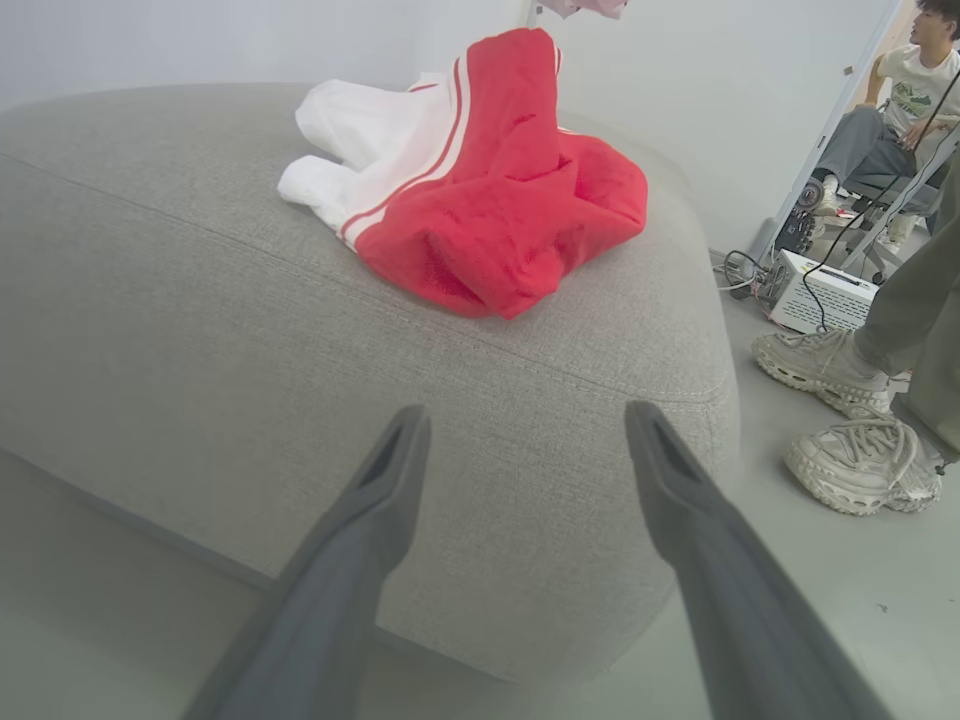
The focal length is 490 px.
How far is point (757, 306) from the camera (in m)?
1.42
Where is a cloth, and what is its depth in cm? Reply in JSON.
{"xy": [476, 198], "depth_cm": 22.9}
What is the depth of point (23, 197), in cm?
25.4
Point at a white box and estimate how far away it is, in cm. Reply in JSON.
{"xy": [840, 288], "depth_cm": 125.9}
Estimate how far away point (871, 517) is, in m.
0.76
